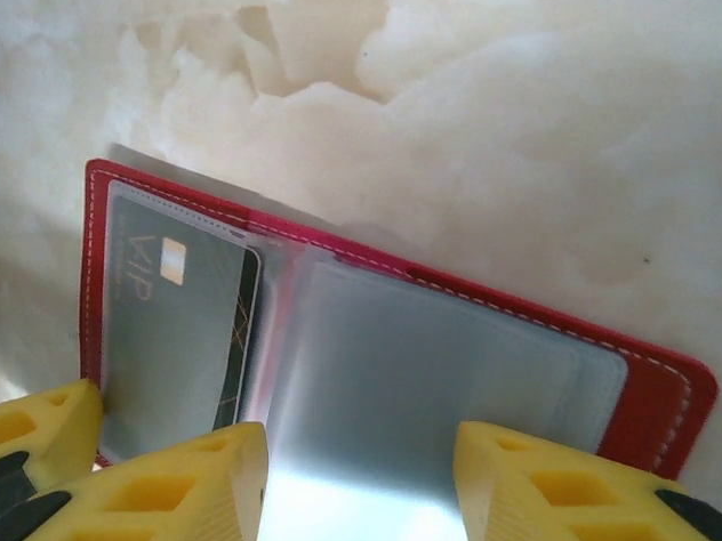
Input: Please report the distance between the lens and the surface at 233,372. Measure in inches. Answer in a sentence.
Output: The surface at 233,372 sits about 4.6 inches away.
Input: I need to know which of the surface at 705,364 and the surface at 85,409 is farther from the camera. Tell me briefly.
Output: Farther: the surface at 85,409
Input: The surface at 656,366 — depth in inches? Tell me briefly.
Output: Maybe 3.1 inches.
